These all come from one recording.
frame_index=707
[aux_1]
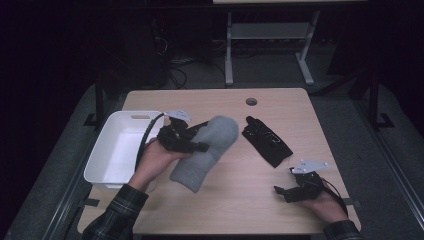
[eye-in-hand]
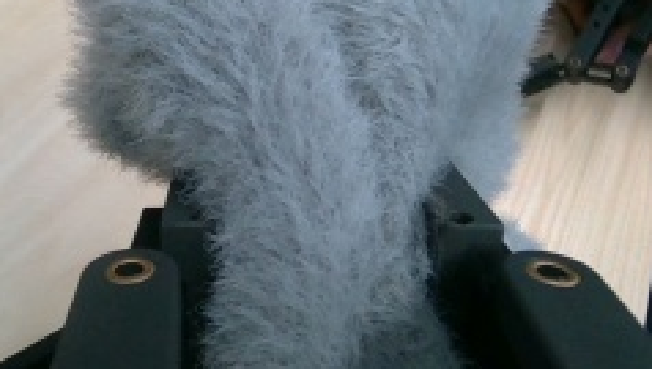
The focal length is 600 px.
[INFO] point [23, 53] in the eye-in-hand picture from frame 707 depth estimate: 0.259 m.
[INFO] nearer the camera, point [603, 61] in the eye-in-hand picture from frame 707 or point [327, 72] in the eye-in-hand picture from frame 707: Point [327, 72] in the eye-in-hand picture from frame 707.
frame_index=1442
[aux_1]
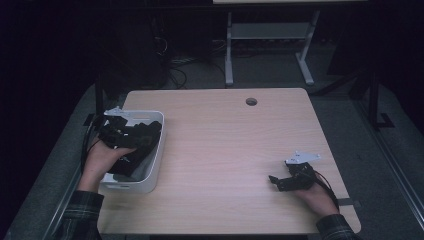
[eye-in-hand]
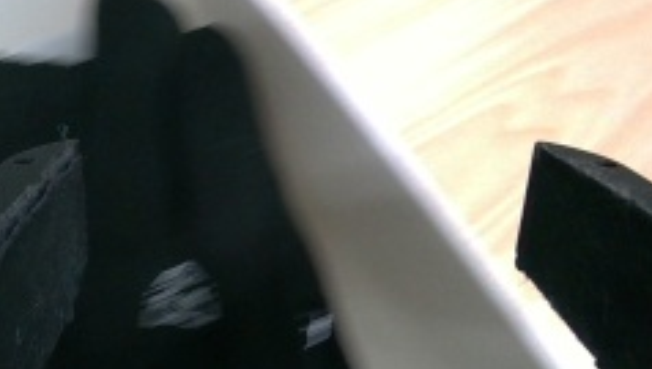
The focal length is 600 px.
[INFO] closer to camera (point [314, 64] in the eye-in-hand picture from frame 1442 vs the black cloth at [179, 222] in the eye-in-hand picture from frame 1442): Point [314, 64] in the eye-in-hand picture from frame 1442.
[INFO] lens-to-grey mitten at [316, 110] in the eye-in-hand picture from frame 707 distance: 0.080 m.
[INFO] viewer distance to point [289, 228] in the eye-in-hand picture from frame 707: 0.079 m.
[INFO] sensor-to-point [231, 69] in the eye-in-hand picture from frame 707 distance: 0.079 m.
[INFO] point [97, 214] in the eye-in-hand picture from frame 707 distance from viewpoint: 0.243 m.
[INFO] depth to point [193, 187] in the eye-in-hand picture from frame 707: 0.083 m.
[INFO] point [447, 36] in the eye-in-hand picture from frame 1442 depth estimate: 0.292 m.
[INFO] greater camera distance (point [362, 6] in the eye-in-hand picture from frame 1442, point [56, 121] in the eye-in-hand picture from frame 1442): Point [362, 6] in the eye-in-hand picture from frame 1442.
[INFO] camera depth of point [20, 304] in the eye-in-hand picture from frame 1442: 0.071 m.
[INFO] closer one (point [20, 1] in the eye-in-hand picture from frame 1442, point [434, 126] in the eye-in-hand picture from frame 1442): Point [20, 1] in the eye-in-hand picture from frame 1442.
